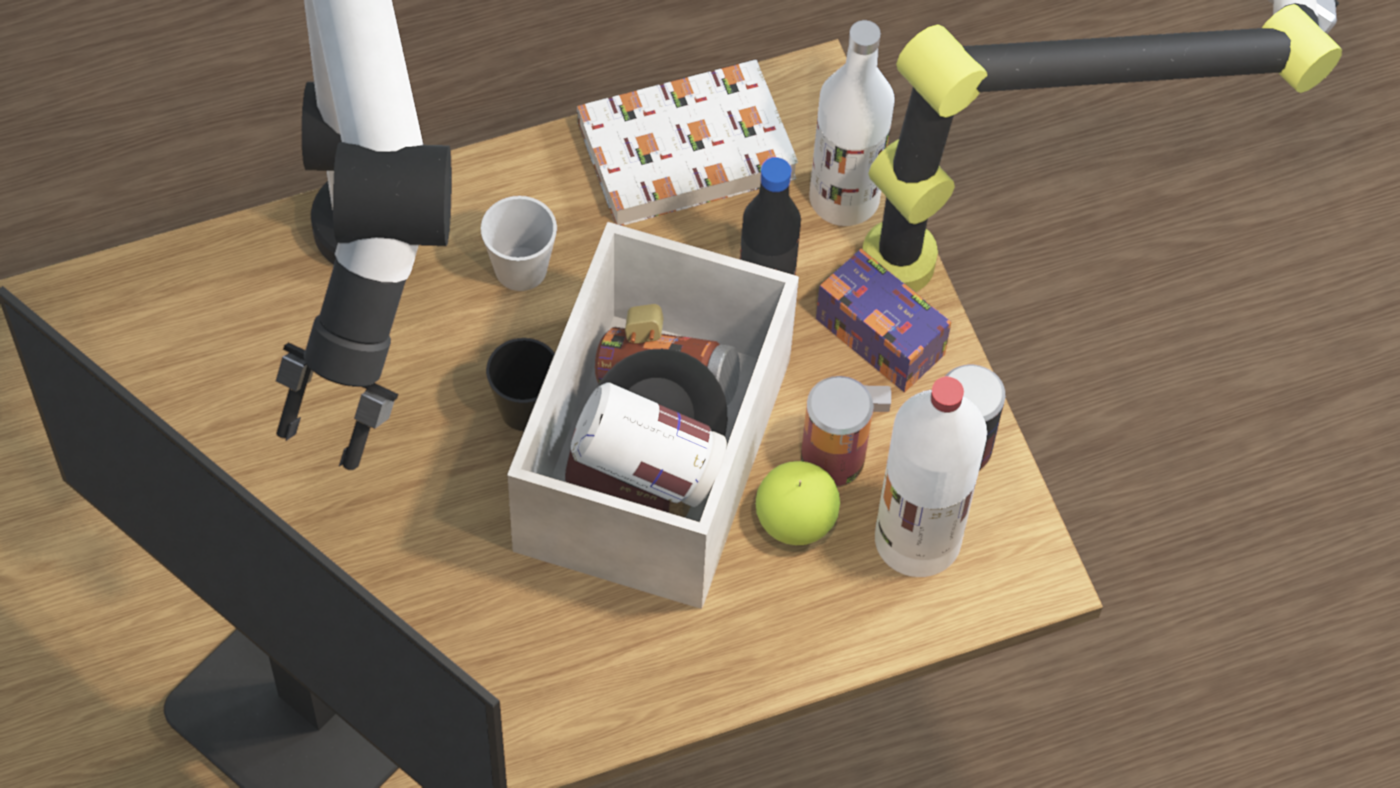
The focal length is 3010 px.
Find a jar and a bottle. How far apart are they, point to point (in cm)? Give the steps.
Jar: pixel (648, 445), depth ≈ 286.5 cm
Bottle: pixel (851, 132), depth ≈ 306.8 cm
Gap in the image plane ≈ 37.5 cm
Depth gap = 306.8 − 286.5 = 20.3 cm
Total distance = √(gap in the image plane² + depth gap²) = √(37.5² + 20.3²) = 42.6 cm
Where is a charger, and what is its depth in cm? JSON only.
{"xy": [644, 323], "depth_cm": 301.0}
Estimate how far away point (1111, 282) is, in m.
4.122
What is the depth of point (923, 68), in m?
2.883
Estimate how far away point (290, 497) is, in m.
3.054
